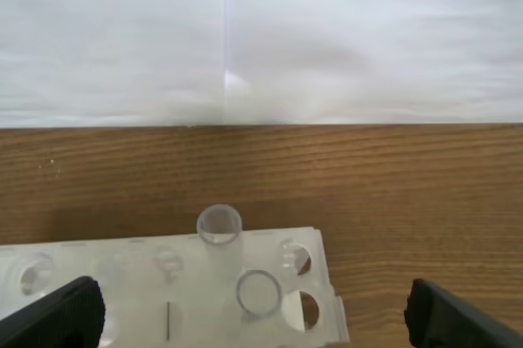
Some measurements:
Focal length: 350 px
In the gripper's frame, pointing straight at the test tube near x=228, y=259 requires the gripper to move down.
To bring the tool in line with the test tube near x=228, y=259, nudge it left.
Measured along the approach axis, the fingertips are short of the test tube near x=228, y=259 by 0.059 metres.
